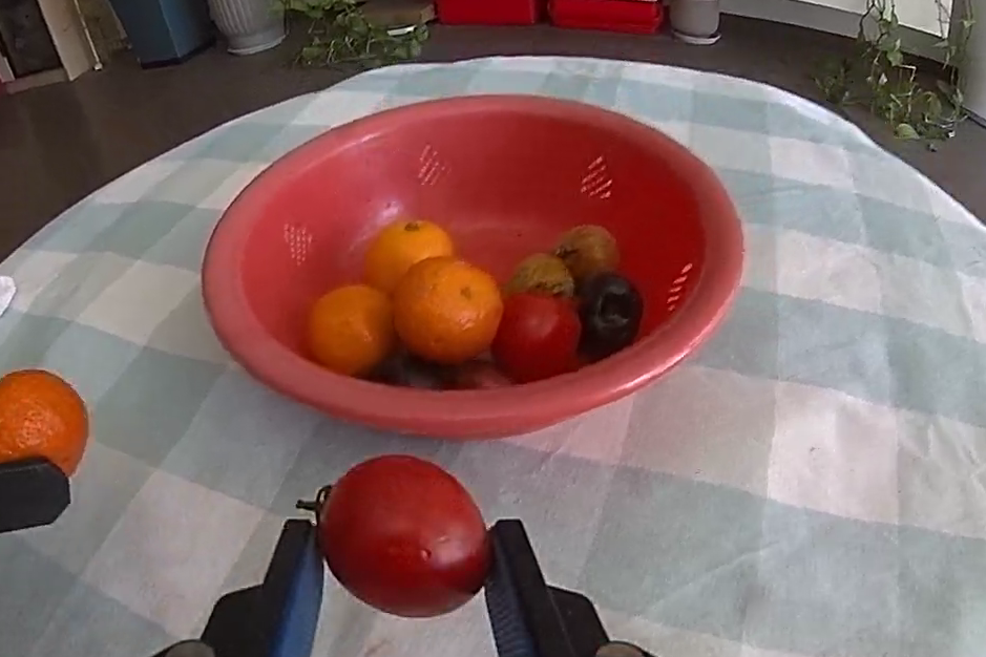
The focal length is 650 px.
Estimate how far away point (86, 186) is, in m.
1.657
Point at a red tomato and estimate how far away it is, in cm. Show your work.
Position in the image: (400, 530)
Opposite edges: (344, 477), (466, 599)
Size in pixels = sqrt((466 - 344)**2 + (599 - 477)**2) = 173 px
Actual size ~ 3.2 cm
Depth = focal length * actual size / size in pixels = 650 * 3.2 / 173 = 12.0 cm
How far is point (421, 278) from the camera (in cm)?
21.5
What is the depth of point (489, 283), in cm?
21.7
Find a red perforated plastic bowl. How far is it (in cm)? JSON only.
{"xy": [505, 170], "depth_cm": 29.3}
